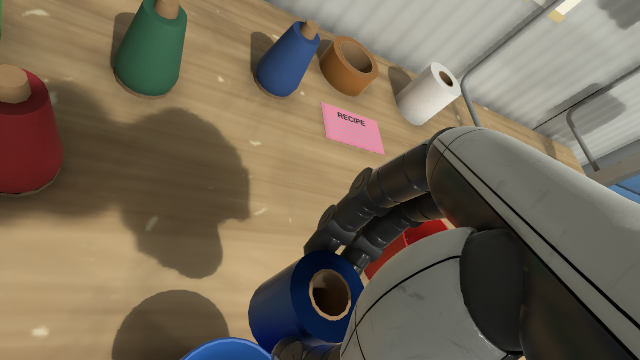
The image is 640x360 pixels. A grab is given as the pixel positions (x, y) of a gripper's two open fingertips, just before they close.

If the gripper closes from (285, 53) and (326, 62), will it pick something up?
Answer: No

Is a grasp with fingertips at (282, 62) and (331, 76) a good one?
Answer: No

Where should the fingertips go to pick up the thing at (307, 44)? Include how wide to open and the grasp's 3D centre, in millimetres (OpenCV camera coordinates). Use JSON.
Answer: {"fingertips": [[279, 28], [319, 60]], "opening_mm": 70, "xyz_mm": [-28, -189, 516]}

